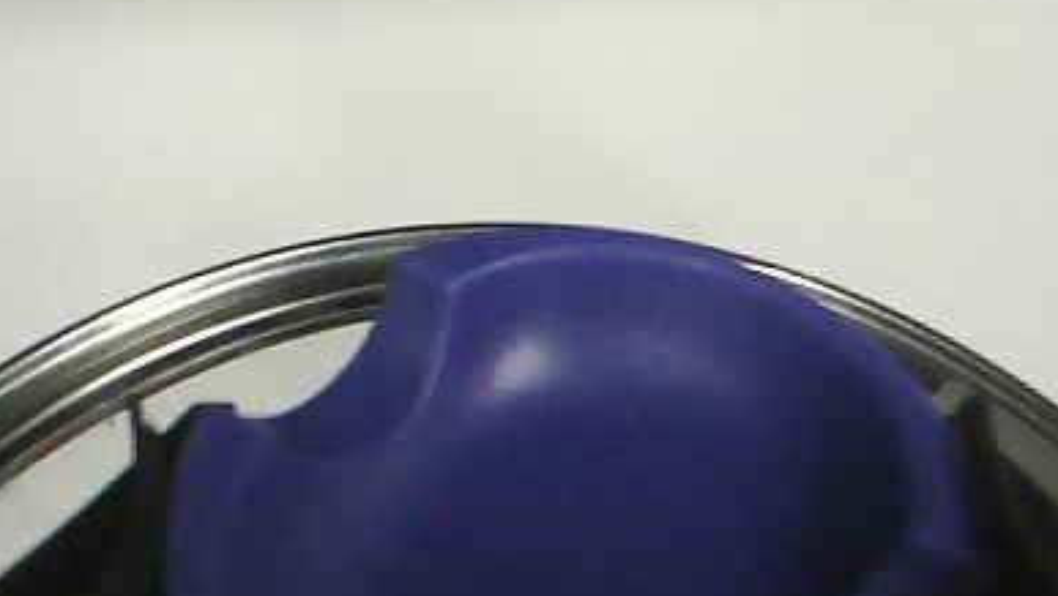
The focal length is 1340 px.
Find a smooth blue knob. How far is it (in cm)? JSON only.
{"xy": [611, 553], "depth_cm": 10.8}
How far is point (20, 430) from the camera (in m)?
0.16
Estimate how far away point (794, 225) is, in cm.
49.5
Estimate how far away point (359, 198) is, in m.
0.42
